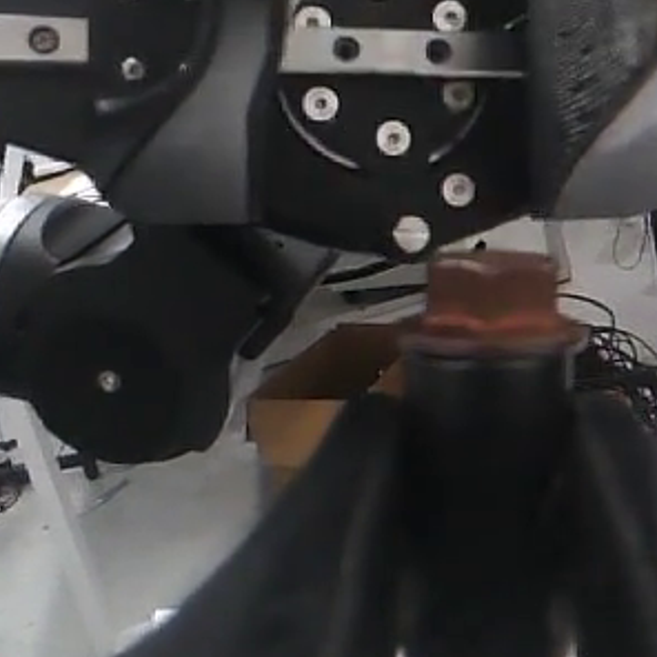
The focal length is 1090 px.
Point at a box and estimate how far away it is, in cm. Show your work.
Pixel: (300, 398)
Edges: (258, 444), (398, 332)
Span in the image = sqrt((398 - 258)**2 + (444 - 332)**2) = 179 px
Physical span ~ 39.1 cm
Distance = focal length * physical span / span in the image = 1090 * 39.1 / 179 = 238.1 cm
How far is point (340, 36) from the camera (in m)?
0.193
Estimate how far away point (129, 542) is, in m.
2.224
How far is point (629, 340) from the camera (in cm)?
250.9
